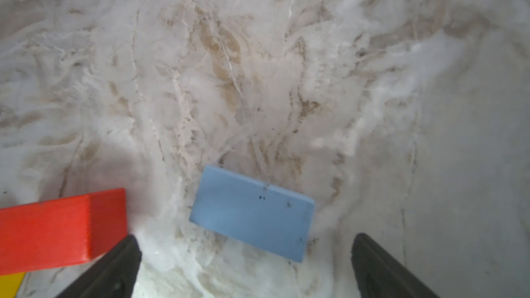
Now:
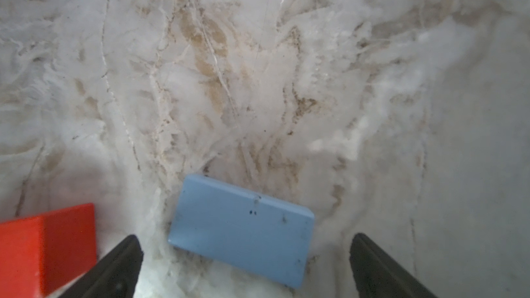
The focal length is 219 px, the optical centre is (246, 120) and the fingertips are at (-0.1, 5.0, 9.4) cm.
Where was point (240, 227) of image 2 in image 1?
[250, 210]
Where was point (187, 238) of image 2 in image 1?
[205, 219]
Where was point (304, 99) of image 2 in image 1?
[308, 101]
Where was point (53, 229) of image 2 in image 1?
[95, 207]
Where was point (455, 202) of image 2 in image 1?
[442, 195]
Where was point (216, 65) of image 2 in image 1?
[231, 71]
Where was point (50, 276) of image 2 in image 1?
[94, 244]
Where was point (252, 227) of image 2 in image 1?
[260, 210]
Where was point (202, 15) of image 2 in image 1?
[219, 27]
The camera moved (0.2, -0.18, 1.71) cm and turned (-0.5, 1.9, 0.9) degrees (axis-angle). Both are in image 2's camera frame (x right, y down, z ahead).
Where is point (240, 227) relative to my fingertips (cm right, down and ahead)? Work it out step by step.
Same point in image 1: (250, 210)
Lens distortion: small
With the camera's turn undone = (250, 210) rotated by (0.5, -1.9, -0.9) degrees = (244, 208)
Shift in y = 208 − 227 = -19 px
Pixels from centre = 208 − 120 = 88 px
Depth = (focal length × move down − pixels from centre × move ahead) / shift = (219 × (-0.18) − 88 × 1.71) / (-19) = (-39.42 − 150.48) / (-19) = -189.9 / (-19) = 10.0 cm
Right of the camera ≈ -0.3 cm
Down from the camera ≈ 4.5 cm
From the fingertips = (right, down, depth) − fingertips = (-0.3, 4.5, 10.0) − (-0.1, 5.0, 9.4) = (-0.2, -0.5, 0.6) cm
Is that point where the fingertips would close? maybe
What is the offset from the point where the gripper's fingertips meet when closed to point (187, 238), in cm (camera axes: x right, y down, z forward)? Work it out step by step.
Same point in image 1: (205, 219)
Lens distortion: small
With the camera's turn undone = (205, 219) rotated by (0.5, -1.9, -0.9) degrees = (199, 218)
Shift in y = 218 − 238 = -20 px
Pixels from centre = 218 − 120 = 98 px
Depth = (focal length × move down − pixels from centre × move ahead) / shift = (219 × (-0.18) − 98 × 1.71) / (-20) = (-39.42 − 167.58) / (-20) = -207 / (-20) = 10.3 cm
Right of the camera ≈ -2.8 cm
Down from the camera ≈ 5.2 cm
From the fingertips = (right, down, depth) − fingertips = (-2.8, 5.2, 10.3) − (-0.1, 5.0, 9.4) = (-2.7, 0.2, 0.9) cm
Is that point where the fingertips would close? maybe
